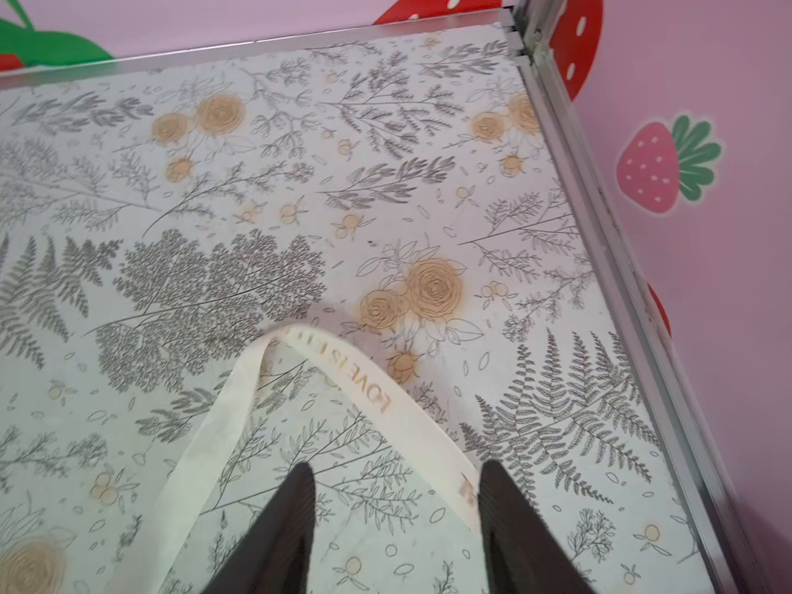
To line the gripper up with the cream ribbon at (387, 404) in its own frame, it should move 0.4 centimetres left and 8.4 centimetres down.
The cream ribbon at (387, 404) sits 13.9 centimetres from the gripper's fingertips.
